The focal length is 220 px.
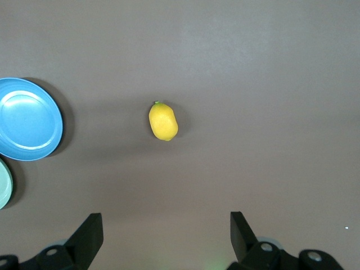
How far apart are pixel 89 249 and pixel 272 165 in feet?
1.72

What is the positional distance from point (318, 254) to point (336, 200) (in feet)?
2.07

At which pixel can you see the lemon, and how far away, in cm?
(163, 121), 47.3 cm

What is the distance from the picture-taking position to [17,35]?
0.47m

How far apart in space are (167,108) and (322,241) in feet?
1.97

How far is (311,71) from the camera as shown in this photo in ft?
1.64

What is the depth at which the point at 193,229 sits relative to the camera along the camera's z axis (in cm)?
61.8

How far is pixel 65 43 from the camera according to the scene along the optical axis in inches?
18.87

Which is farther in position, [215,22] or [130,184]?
[130,184]

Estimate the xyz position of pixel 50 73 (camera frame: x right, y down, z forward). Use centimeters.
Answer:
(-30.2, -14.5, 49.6)

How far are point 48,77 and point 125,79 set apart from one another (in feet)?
0.58

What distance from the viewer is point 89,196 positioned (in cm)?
58.6

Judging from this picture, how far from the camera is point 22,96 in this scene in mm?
500

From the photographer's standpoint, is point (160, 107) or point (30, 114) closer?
point (160, 107)

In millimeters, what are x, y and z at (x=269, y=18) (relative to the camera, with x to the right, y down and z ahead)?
(191, -255, 467)

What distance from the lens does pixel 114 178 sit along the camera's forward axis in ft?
1.87

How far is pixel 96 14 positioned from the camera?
46.3 cm

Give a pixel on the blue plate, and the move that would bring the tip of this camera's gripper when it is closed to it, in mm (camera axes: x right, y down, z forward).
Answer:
[28,120], offset (-356, -98, 353)

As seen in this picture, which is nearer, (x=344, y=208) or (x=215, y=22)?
(x=215, y=22)
